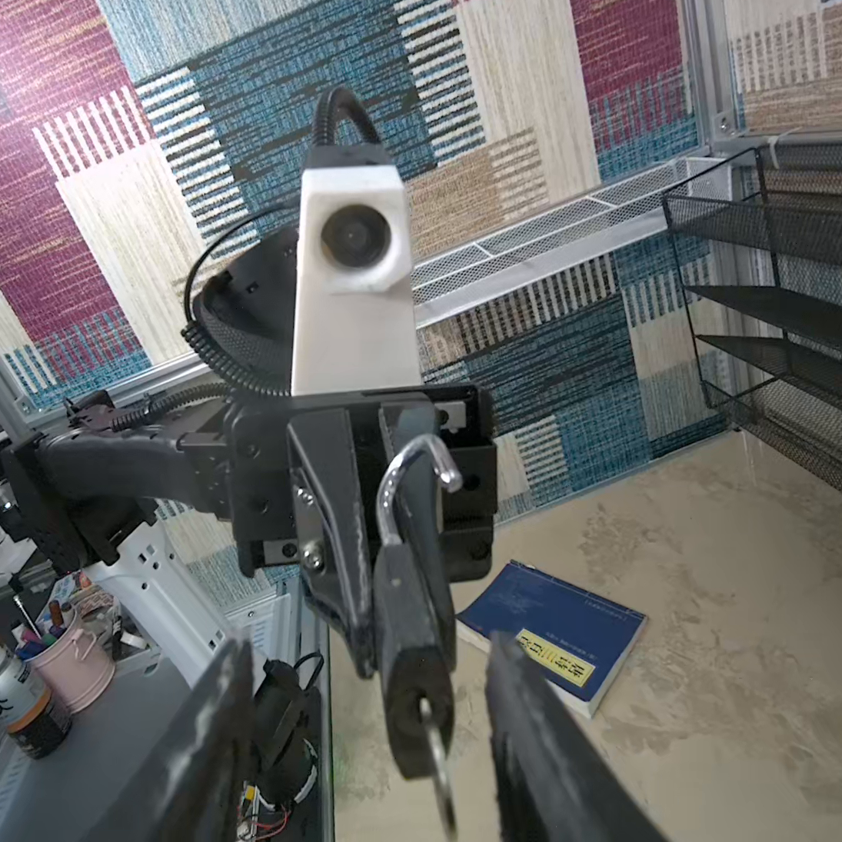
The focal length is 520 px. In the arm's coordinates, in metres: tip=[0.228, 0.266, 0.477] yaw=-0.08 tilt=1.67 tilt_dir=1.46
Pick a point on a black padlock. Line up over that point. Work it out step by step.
Black padlock: pixel (411, 638)
Going straight down, the gripper lands at: (381, 706)
Offset right in the image ≈ 0.010 m
Offset up in the image ≈ 0.003 m
Image right, in the arm's axes = (cos(yaw), sin(yaw)) = (cos(-0.08), sin(-0.08)) = (0.997, -0.080)
Image up, in the arm's axes = (-sin(yaw), cos(yaw)) = (0.080, 0.997)
Move = offset right × image right + offset up × image up = 0.010 × (0.997, -0.080) + 0.003 × (0.080, 0.997) = (0.010, 0.002) m
New position = tip + move = (0.228, 0.266) + (0.010, 0.002) = (0.238, 0.268) m
Distance to move = √(0.010² + 0.002²) = 0.010 m
Lined up to begin with (within 0.02 m)? 0.010 < 0.02, so yes
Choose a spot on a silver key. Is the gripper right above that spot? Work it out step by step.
Silver key: pixel (440, 767)
Going straight down, the gripper lands at: (381, 706)
Offset right in the image ≈ 0.007 m
Offset up in the image ≈ -0.005 m
Image right, in the arm's axes = (cos(yaw), sin(yaw)) = (cos(-0.08), sin(-0.08)) = (0.997, -0.080)
Image up, in the arm's axes = (-sin(yaw), cos(yaw)) = (0.080, 0.997)
Move = offset right × image right + offset up × image up = 0.007 × (0.997, -0.080) + (-0.005) × (0.080, 0.997) = (0.007, -0.006) m
New position = tip + move = (0.228, 0.266) + (0.007, -0.006) = (0.235, 0.260) m
Distance to move = √(0.007² + (-0.006)²) = 0.009 m
Lined up (within 0.02 m)? 0.009 < 0.02, so yes
